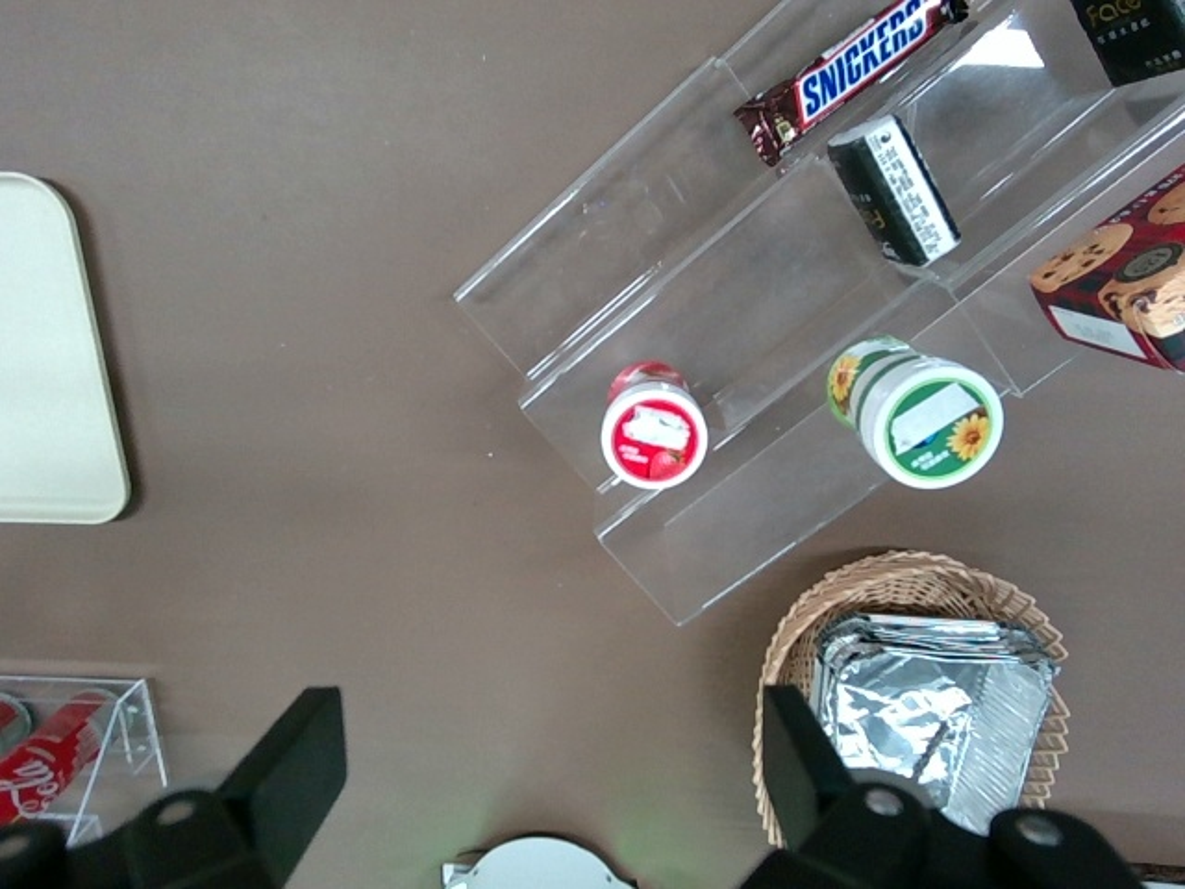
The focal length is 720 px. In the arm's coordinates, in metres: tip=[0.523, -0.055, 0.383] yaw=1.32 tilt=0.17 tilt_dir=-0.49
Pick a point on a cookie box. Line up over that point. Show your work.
Cookie box: at (1108, 291)
Where the gripper would land: (600, 422)
Error right in the picture ≈ 0.219 m
Error up in the picture ≈ 0.067 m
Picture right, in the arm's axes = (cos(yaw), sin(yaw)) = (cos(1.32), sin(1.32)) = (0.248, 0.969)
Picture up, in the arm's axes = (-sin(yaw), cos(yaw)) = (-0.969, 0.248)
Move = error right * picture right + error up * picture up = 0.219 * (0.248, 0.969) + 0.067 * (-0.969, 0.248) = (-0.011, 0.229) m
Target = tip + move = (0.523, -0.055) + (-0.011, 0.229) = (0.512, 0.174) m
Length of the move = sqrt((-0.011)^2 + 0.229^2) = 0.229 m
Lined up to begin with (within 0.02 m)? 0.229 >= 0.02, so no
